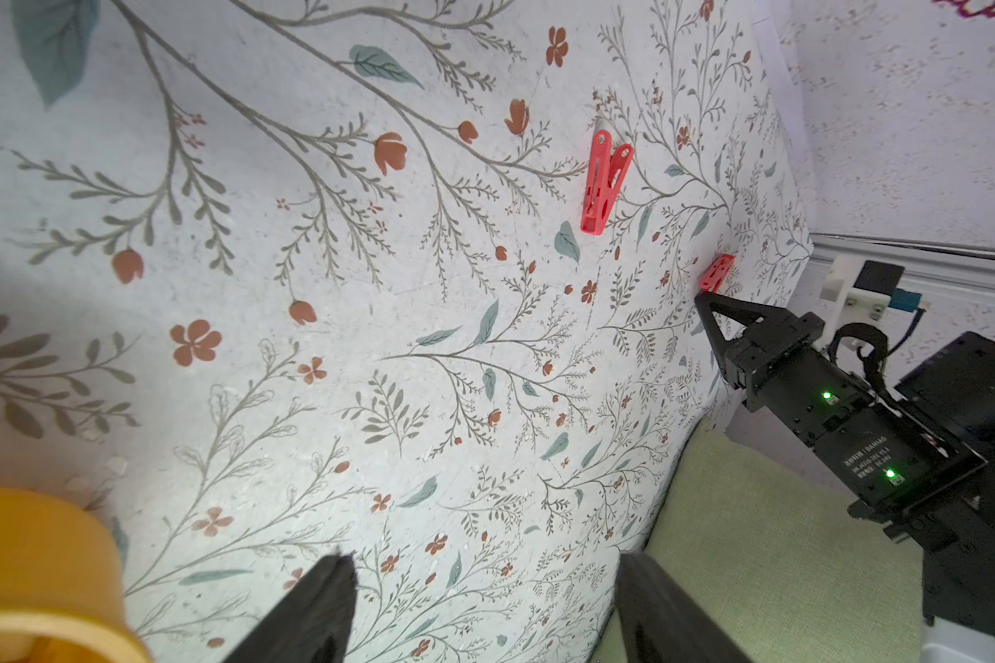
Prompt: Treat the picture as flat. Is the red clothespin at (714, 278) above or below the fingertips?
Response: Above.

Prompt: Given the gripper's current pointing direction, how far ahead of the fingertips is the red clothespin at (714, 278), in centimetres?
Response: 33.8cm.

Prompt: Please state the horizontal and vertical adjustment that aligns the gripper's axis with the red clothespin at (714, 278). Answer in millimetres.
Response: Right 229mm, then down 35mm.

